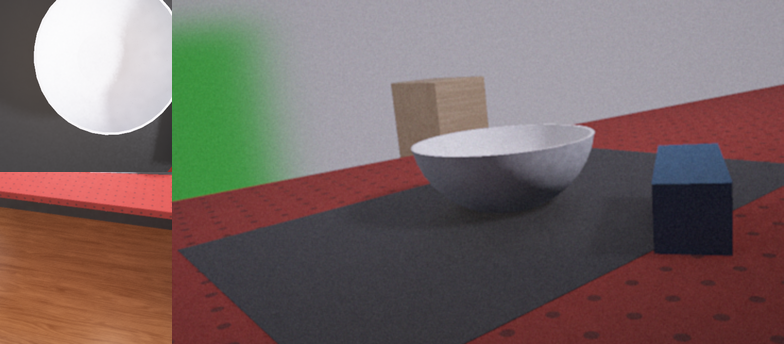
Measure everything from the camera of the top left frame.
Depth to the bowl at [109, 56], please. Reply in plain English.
Along the camera's viewing axis, the bowl at [109, 56] is 15.6 inches out.
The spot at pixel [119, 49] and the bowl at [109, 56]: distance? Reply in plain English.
From the spot at pixel [119, 49] to the bowl at [109, 56] it is 0.7 inches.
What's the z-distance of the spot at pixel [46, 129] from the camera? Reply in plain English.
The spot at pixel [46, 129] appears at a camera distance of 15.7 inches.
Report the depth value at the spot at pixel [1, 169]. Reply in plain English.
Seen from the camera, the spot at pixel [1, 169] lies at a depth of 15.5 inches.
